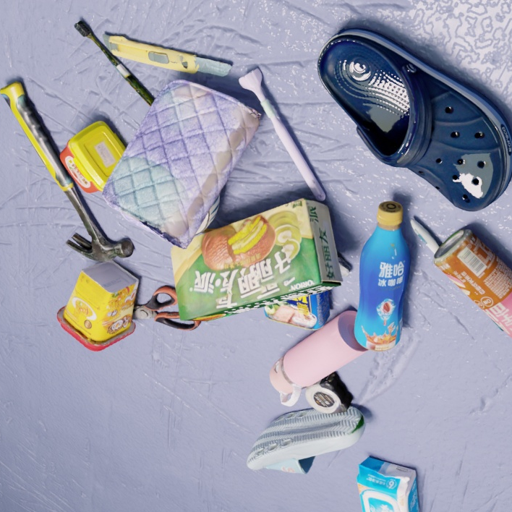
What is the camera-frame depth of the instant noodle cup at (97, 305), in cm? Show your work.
Opposite edges: (126, 269), (82, 344)
True size across the view ≈ 15.3 cm
Size in pixels = √((126 − 82)² + (344 − 269)²) = 87 px
Focal length ≈ 660 px
Distance from the camera = focal length × true size / size in pixels = 660 × 15.3 / 87 = 116.1 cm
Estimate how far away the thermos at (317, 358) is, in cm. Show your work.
Opposite edges: (269, 379), (356, 313)
True size across the view ≈ 16.5 cm
Size in pixels = √((356 − 269)² + (379 − 313)²) = 109 px
Distance from the camera = focal length × true size / size in pixels = 660 × 16.5 / 109 = 99.9 cm
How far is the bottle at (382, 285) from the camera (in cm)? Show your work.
Opposite edges: (391, 201), (375, 351)
True size across the view ≈ 19.6 cm
Size in pixels = √((391 − 375)² + (351 − 201)²) = 151 px
Distance from the camera = focal length × true size / size in pixels = 660 × 19.6 / 151 = 85.7 cm
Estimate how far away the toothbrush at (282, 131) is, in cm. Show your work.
Opposite edges: (249, 71), (318, 200)
True size across the view ≈ 18.6 cm
Size in pixels = √((318 − 249)² + (200 − 71)²) = 146 px
Distance from the camera = focal length × true size / size in pixels = 660 × 18.6 / 146 = 84.1 cm
